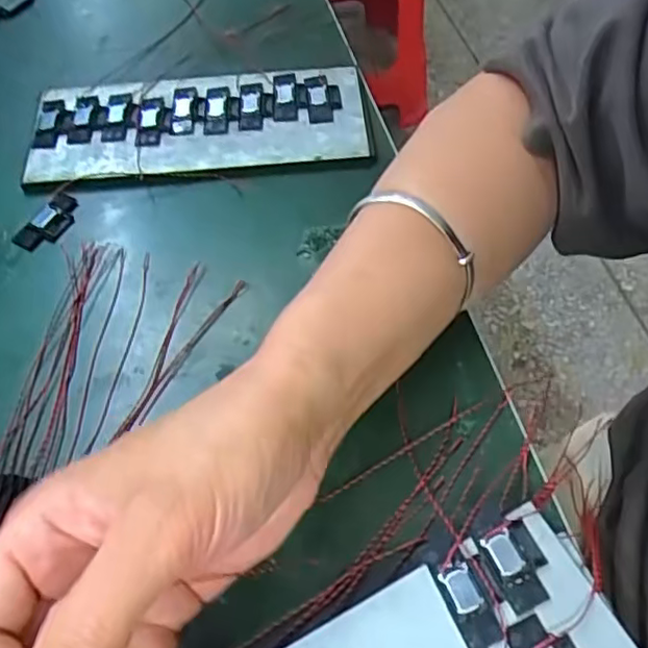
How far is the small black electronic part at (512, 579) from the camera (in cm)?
25.1
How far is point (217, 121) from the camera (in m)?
0.392
